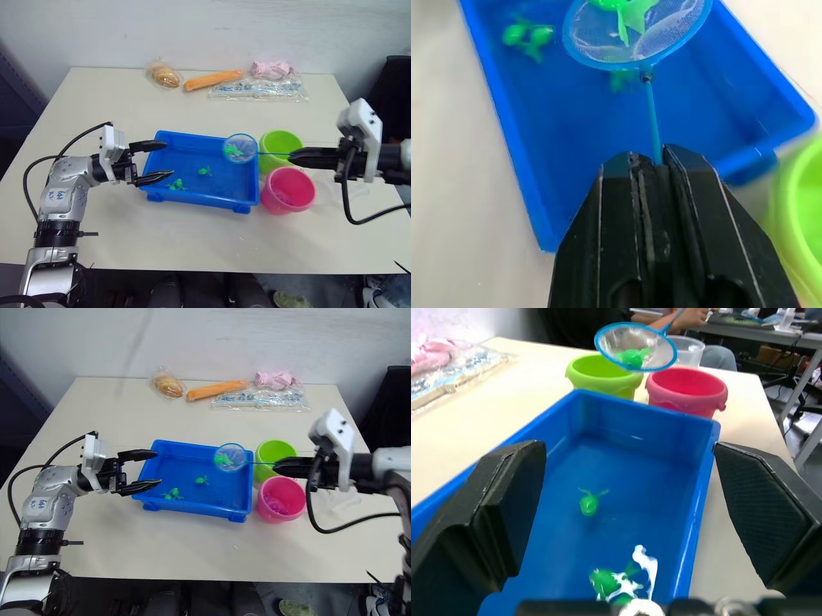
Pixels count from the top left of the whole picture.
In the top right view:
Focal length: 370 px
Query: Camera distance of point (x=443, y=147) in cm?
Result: 30.9 cm
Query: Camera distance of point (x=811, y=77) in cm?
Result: 30.2 cm
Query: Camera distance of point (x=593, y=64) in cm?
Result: 18.3 cm
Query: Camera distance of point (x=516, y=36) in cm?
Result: 32.9 cm
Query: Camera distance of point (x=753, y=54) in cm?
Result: 24.2 cm
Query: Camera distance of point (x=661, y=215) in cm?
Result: 6.8 cm
